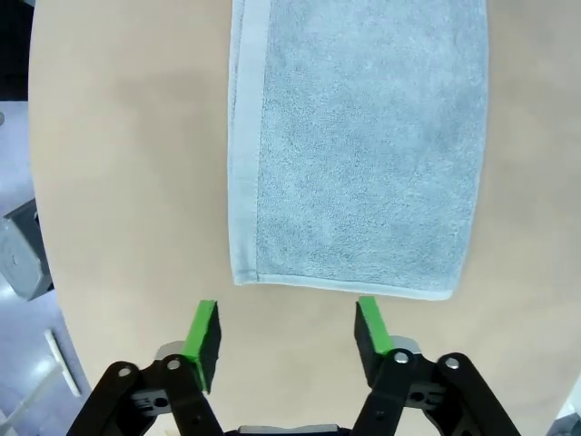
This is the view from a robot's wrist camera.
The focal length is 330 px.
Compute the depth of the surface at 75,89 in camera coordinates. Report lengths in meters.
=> 0.218 m.
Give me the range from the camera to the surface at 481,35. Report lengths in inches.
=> 7.1 in.
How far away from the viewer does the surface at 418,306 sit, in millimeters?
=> 242 mm.
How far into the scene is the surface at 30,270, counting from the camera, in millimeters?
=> 835 mm.
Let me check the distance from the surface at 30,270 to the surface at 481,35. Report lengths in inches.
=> 48.0 in.
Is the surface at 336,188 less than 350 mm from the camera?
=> Yes.
